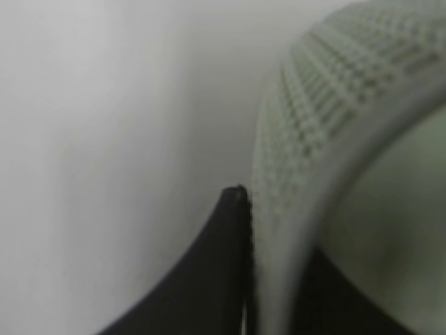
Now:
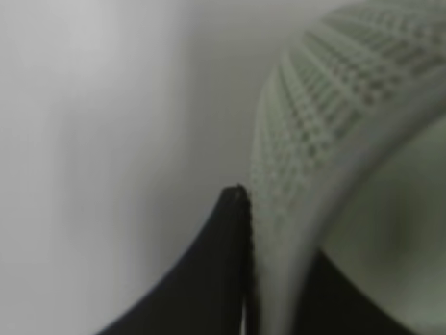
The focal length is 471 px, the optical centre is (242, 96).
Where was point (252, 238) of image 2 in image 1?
on the gripper
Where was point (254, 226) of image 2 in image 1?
on the gripper
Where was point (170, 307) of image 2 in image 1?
on the gripper
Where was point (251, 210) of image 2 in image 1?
on the gripper
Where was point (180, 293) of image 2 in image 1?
on the gripper
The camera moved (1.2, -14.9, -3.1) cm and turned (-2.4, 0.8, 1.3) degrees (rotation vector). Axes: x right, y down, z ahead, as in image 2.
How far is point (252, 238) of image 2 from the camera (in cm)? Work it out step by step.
Same point in image 1: it moves with the camera, so can't triangulate
Depth by eye ≈ 10.3 cm
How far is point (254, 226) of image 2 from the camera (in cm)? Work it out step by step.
Same point in image 1: it moves with the camera, so can't triangulate
Depth by eye ≈ 10.3 cm
